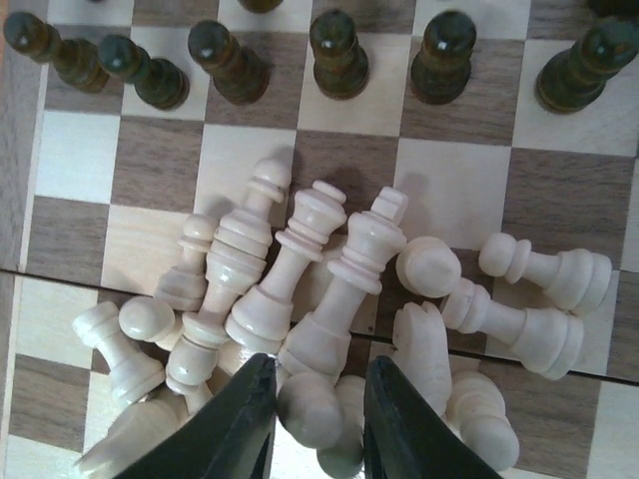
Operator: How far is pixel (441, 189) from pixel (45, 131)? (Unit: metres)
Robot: roughly 0.135 metres
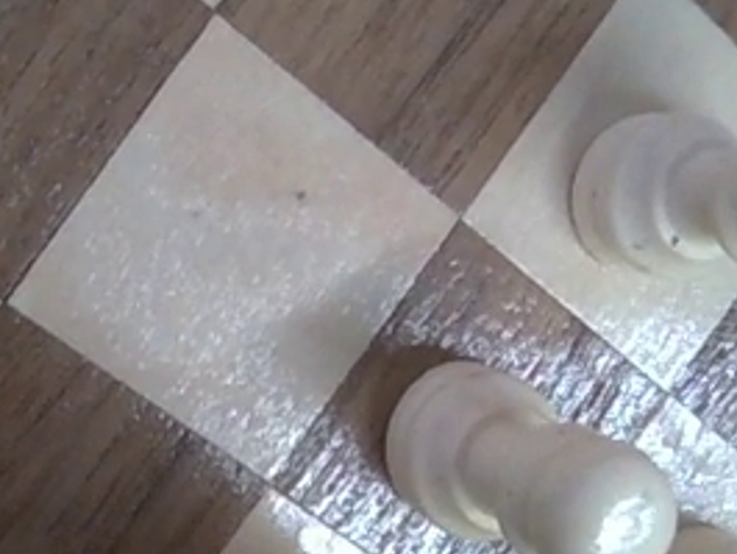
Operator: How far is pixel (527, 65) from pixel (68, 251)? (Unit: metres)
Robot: roughly 0.046 metres
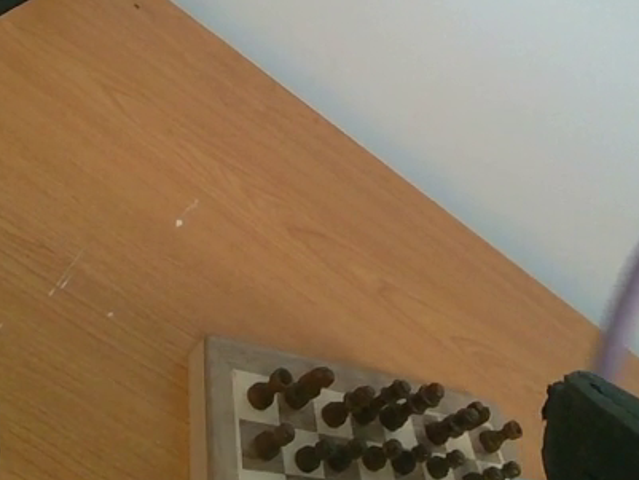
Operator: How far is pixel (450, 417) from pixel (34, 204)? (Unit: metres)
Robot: roughly 0.336 metres
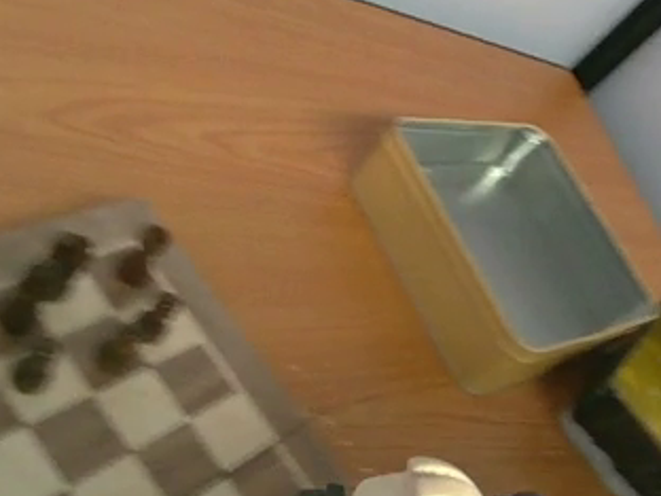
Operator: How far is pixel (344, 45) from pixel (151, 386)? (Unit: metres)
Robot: roughly 0.392 metres
